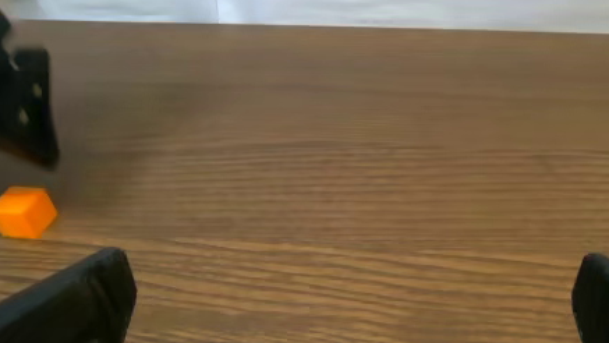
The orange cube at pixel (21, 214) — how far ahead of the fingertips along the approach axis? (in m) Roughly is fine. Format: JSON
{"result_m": 0.17}
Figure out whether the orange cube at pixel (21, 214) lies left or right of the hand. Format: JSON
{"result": "left"}
